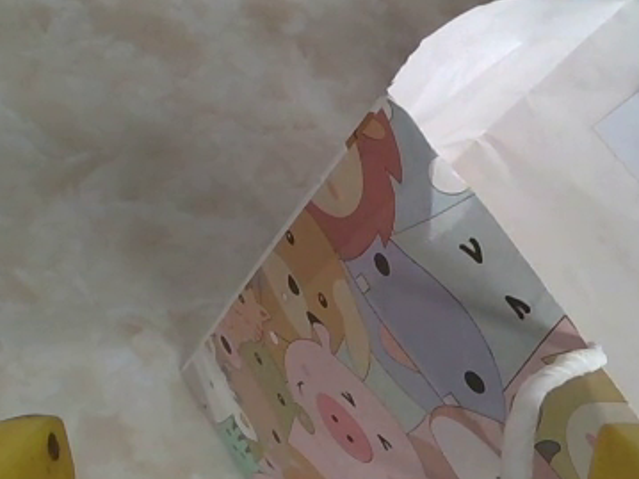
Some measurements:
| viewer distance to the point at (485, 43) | 19.6 centimetres |
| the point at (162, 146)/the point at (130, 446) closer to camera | the point at (130, 446) |
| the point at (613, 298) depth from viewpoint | 27.1 centimetres |
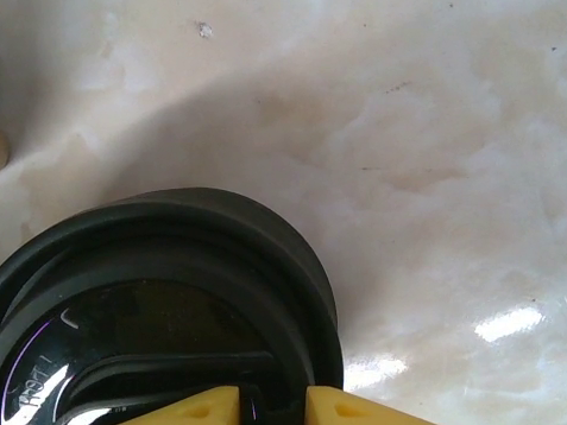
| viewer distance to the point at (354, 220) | 14.3 centimetres |
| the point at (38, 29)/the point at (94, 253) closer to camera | the point at (94, 253) |
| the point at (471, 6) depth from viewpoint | 13.3 centimetres |
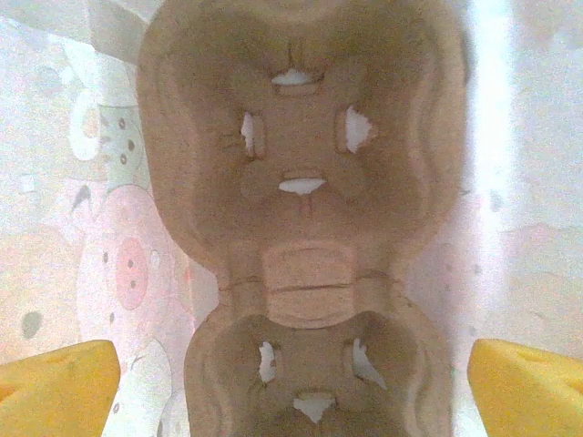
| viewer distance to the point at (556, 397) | 6.5 centimetres |
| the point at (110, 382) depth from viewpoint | 9.1 centimetres |
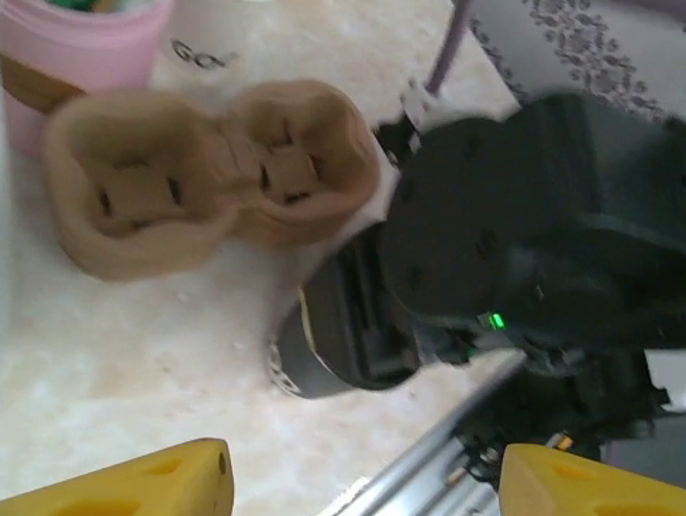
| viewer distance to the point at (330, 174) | 42.6 centimetres |
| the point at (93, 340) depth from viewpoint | 37.4 centimetres |
